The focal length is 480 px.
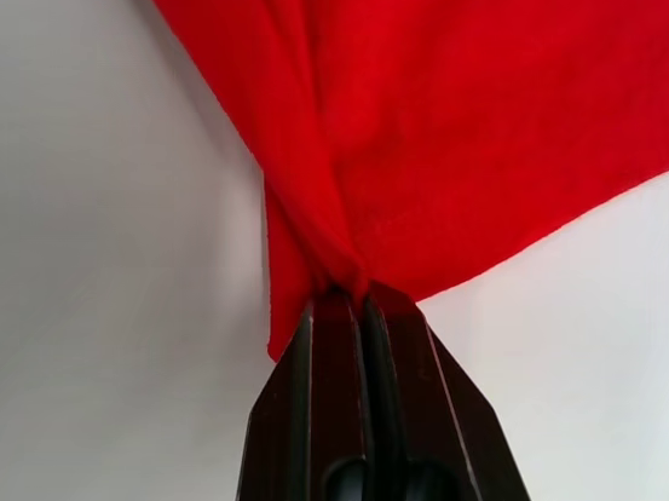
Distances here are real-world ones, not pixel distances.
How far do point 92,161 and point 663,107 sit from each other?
13.5 centimetres

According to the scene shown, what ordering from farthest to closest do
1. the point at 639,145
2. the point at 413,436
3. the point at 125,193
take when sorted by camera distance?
1. the point at 639,145
2. the point at 125,193
3. the point at 413,436

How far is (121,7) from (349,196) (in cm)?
5.4

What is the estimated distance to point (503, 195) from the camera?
0.110 metres

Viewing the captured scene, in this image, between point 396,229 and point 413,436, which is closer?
point 413,436

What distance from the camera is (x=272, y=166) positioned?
0.297 ft

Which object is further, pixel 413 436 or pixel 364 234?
pixel 364 234

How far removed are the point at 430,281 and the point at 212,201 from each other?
5.0 centimetres

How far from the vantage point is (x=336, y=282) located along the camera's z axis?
0.095m

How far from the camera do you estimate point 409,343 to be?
0.232 ft

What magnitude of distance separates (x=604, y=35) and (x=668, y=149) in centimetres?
3.5

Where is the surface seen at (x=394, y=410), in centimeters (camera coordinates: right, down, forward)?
(0.8, 2.1, 6.2)

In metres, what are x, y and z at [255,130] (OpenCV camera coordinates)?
(-0.015, -0.023, 0.089)

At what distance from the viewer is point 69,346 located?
8.8cm

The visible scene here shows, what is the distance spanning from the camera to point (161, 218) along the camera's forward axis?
0.089 metres

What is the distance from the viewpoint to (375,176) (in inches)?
3.81

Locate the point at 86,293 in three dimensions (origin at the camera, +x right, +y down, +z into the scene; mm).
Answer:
(-46, 8, 86)

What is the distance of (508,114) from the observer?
0.355 ft

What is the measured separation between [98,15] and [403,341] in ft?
0.253

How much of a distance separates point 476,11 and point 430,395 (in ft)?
0.262

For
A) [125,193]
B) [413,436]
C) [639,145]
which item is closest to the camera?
[413,436]

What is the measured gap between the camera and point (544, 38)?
0.108m
